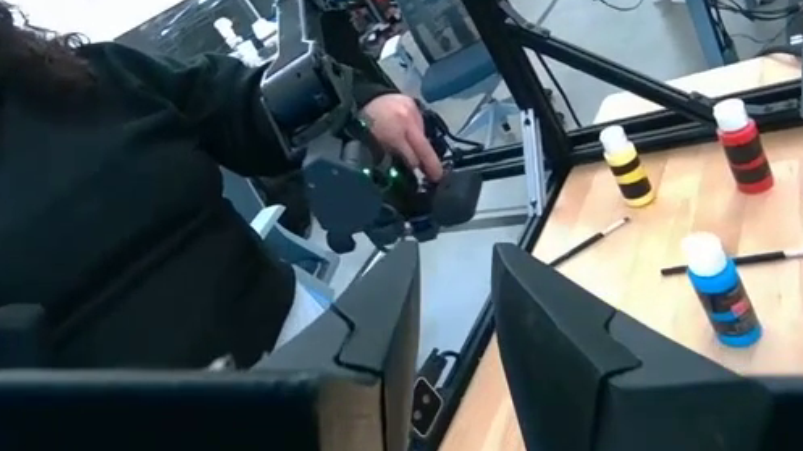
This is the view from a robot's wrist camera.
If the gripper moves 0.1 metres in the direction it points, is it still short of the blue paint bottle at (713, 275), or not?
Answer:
yes
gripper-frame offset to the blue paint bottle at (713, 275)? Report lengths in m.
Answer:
Move the gripper 0.216 metres to the right, 0.152 metres down and 0.245 metres forward.
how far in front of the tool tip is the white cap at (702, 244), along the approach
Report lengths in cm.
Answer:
25.5 centimetres.
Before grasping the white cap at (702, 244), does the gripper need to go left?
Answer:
no
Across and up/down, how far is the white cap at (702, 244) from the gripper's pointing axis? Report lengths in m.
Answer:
The sideways and vertical offset from the gripper's axis to the white cap at (702, 244) is 0.208 metres to the right and 0.132 metres down.
